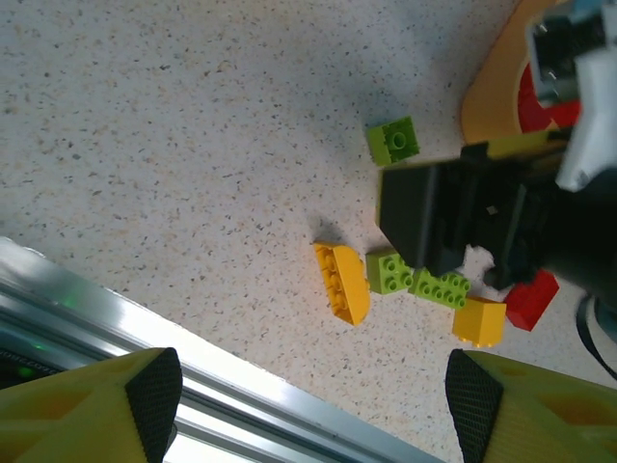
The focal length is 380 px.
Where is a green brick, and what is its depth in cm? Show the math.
Pixel: (388, 274)
Opposite edges: (384, 249), (393, 291)
Span in the image = √((393 − 384)² + (291 − 249)²) = 43 px
Real span ≈ 3.4 cm
Distance from the camera = focal length × real span / span in the image = 380 × 3.4 / 43 = 30.0 cm
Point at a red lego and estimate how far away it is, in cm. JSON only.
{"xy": [527, 301], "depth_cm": 38.2}
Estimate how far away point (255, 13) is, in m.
0.258
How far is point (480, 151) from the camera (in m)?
0.259
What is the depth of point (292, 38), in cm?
27.1
